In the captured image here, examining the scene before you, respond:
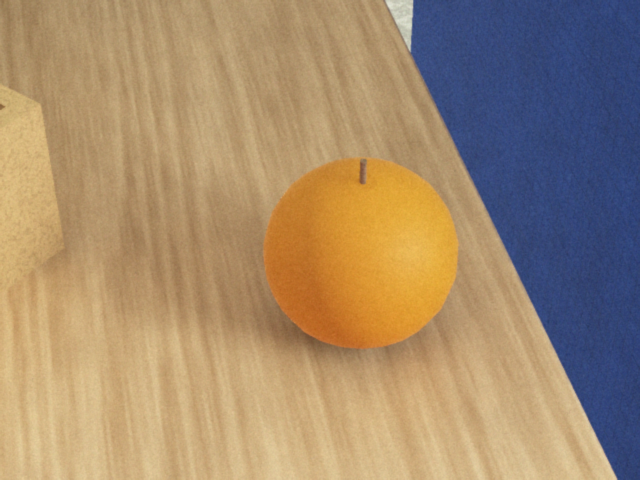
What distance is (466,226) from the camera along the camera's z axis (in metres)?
0.575

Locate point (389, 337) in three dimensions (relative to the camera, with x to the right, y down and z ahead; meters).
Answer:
(0.026, 0.037, 0.492)

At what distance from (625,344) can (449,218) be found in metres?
0.622

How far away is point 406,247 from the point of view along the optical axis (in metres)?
0.476

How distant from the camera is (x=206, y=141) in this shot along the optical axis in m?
0.622

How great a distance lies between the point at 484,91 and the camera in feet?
4.488

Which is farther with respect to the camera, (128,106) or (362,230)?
(128,106)

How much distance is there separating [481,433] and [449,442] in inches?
0.51

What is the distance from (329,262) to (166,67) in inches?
9.18

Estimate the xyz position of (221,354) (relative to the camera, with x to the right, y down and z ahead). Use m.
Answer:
(-0.039, 0.045, 0.516)

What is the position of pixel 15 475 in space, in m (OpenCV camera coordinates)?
(-0.109, 0.085, 0.470)

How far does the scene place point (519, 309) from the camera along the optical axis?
0.536 m

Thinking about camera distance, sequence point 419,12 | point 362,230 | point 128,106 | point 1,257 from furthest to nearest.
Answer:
point 419,12 > point 128,106 > point 1,257 > point 362,230

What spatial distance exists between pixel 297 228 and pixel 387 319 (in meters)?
0.047

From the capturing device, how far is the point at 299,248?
1.575ft

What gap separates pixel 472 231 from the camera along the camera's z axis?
1.879 ft

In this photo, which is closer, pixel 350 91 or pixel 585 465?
pixel 585 465

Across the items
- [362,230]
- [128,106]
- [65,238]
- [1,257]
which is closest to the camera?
[362,230]

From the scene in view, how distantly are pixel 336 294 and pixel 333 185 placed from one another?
0.136 ft

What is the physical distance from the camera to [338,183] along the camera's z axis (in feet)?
1.599

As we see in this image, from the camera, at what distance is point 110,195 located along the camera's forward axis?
0.591m

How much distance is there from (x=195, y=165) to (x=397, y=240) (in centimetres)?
16.2

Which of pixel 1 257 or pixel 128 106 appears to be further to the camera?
pixel 128 106
